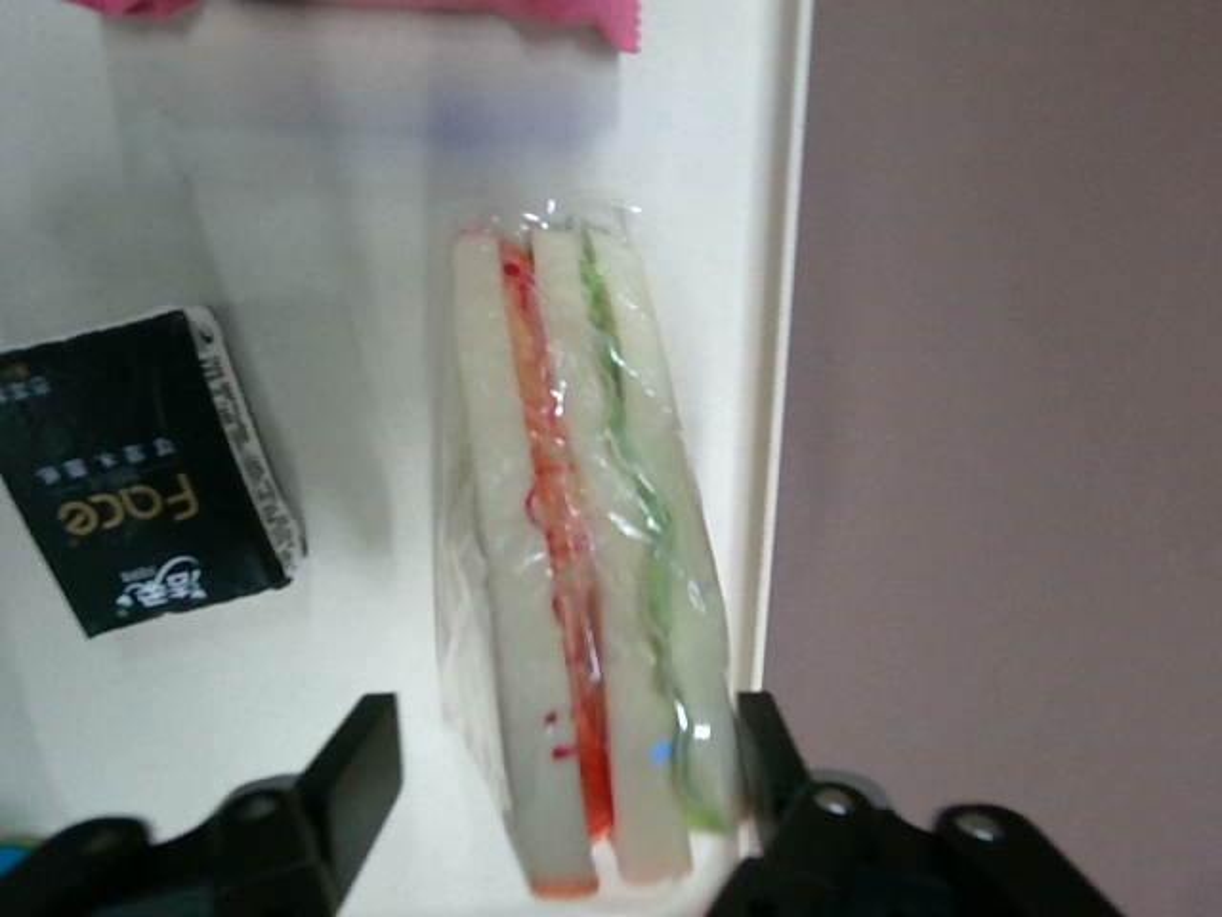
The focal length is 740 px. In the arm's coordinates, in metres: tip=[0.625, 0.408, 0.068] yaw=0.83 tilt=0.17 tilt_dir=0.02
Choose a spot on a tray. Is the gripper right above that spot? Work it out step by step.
Tray: at (273, 163)
Going straight down, the gripper lands at: (573, 712)
Error right in the picture ≈ -0.068 m
Error up in the picture ≈ 0.119 m
Picture right, in the arm's axes = (cos(yaw), sin(yaw)) = (cos(0.83), sin(0.83)) = (0.675, 0.738)
Picture up, in the arm's axes = (-sin(yaw), cos(yaw)) = (-0.738, 0.675)
Move = error right · picture right + error up · picture up = -0.068 · (0.675, 0.738) + 0.119 · (-0.738, 0.675) = (-0.134, 0.030) m
Target = tip + move = (0.625, 0.408) + (-0.134, 0.030) = (0.491, 0.438) m
Length of the move = √((-0.134)² + 0.030²) = 0.137 m
Lined up (within 0.02 m)? 0.137 ≥ 0.02, so no
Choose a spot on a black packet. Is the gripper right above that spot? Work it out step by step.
Black packet: at (134, 463)
Going straight down, the gripper lands at: (573, 712)
Error right in the picture ≈ -0.099 m
Error up in the picture ≈ 0.049 m
Picture right, in the arm's axes = (cos(yaw), sin(yaw)) = (cos(0.83), sin(0.83)) = (0.675, 0.738)
Picture up, in the arm's axes = (-sin(yaw), cos(yaw)) = (-0.738, 0.675)
Move = error right · picture right + error up · picture up = -0.099 · (0.675, 0.738) + 0.049 · (-0.738, 0.675) = (-0.103, -0.040) m
Target = tip + move = (0.625, 0.408) + (-0.103, -0.040) = (0.522, 0.368) m
Length of the move = √((-0.103)² + (-0.040)²) = 0.110 m
Lined up (within 0.02 m)? 0.110 ≥ 0.02, so no
